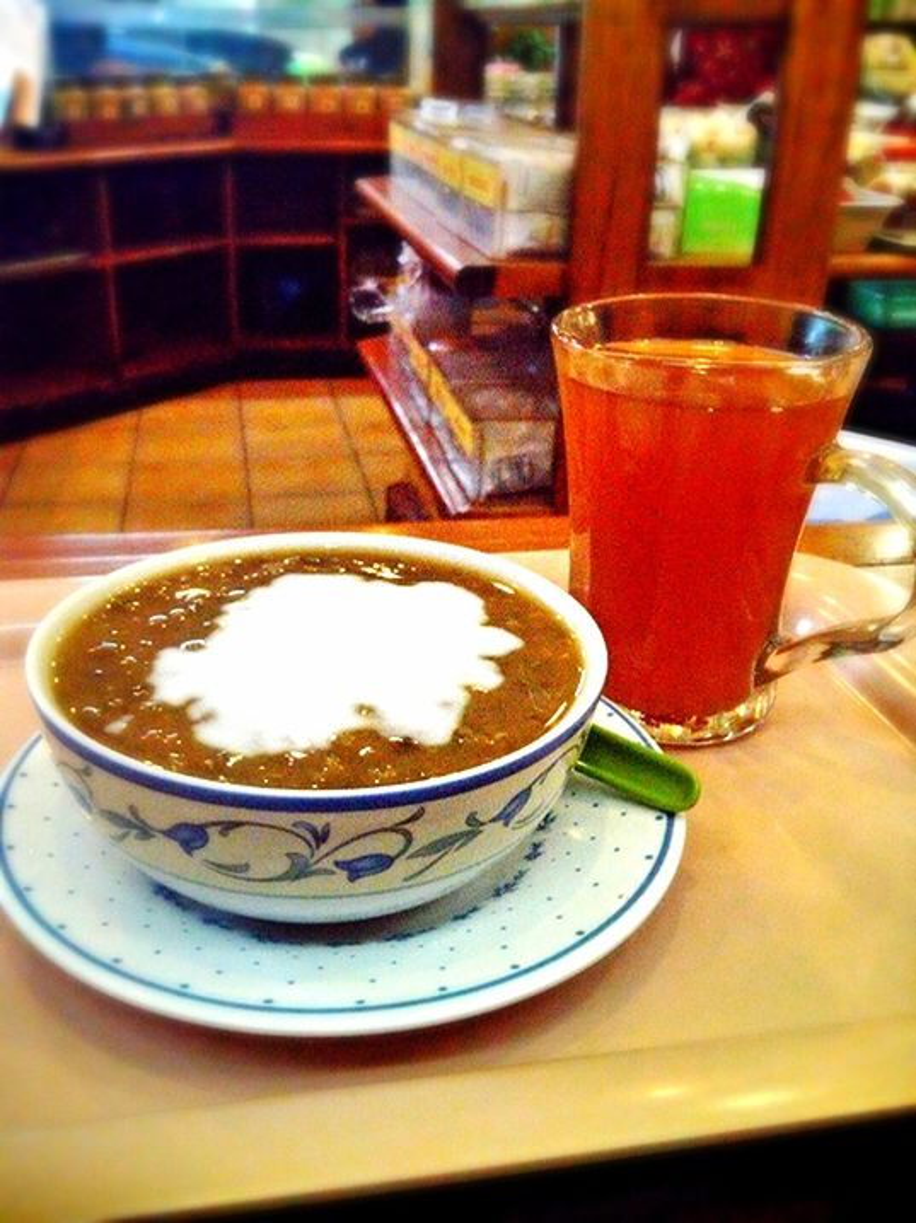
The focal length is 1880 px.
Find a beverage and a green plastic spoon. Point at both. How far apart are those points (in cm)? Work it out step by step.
Beverage: at (691, 514), depth ≈ 51.4 cm
Green plastic spoon: at (638, 771), depth ≈ 47.0 cm
Gap in the image plane ≈ 6.9 cm
Depth gap = 51.4 − 47.0 = 4.4 cm
Total distance = √(gap in the image plane² + depth gap²) = √(6.9² + 4.4²) = 8.2 cm
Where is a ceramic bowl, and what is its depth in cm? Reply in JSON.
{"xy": [318, 824], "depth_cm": 39.0}
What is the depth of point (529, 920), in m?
0.425
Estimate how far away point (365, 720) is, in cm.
42.7
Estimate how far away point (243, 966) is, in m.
0.407
